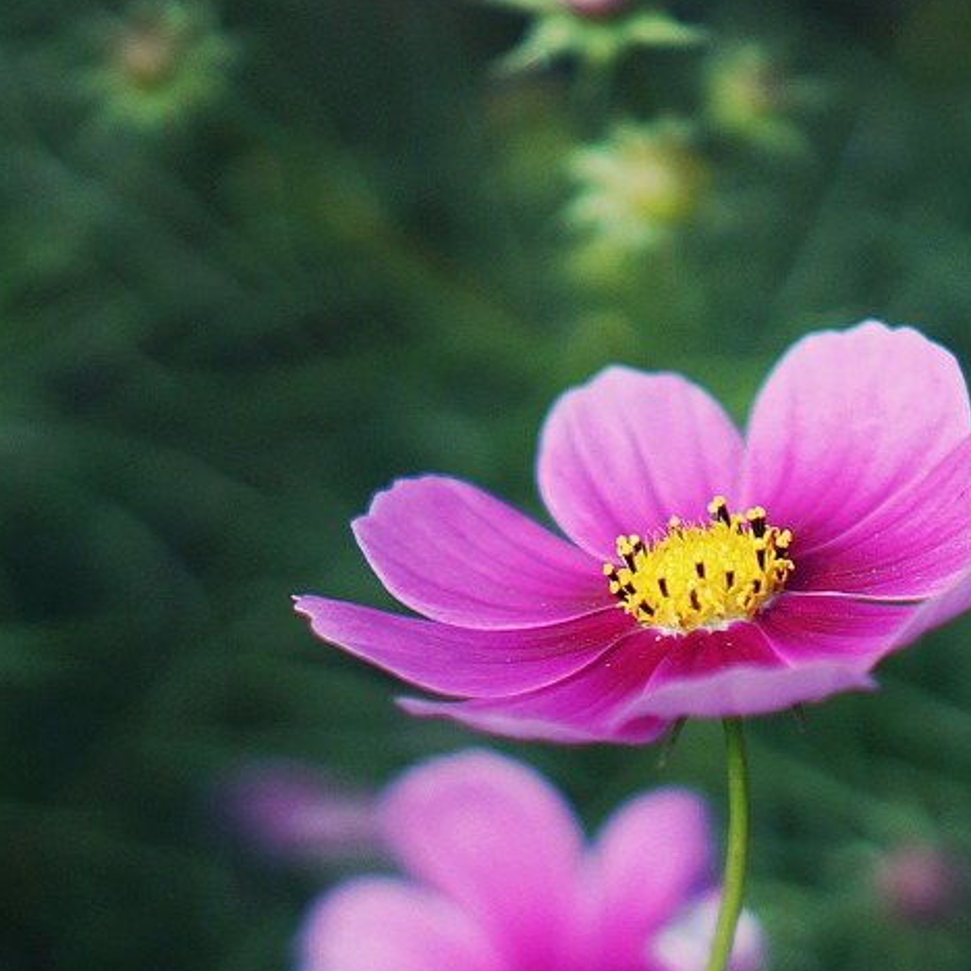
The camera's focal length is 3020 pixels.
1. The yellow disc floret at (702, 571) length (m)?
It's 0.016 m long.
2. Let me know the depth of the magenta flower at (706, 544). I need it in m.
The magenta flower at (706, 544) sits about 0.256 m away.
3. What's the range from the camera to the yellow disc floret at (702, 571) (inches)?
Roughly 10.1 in from the viewpoint.
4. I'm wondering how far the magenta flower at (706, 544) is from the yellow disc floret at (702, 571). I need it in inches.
About 0.1 in, straight-line.
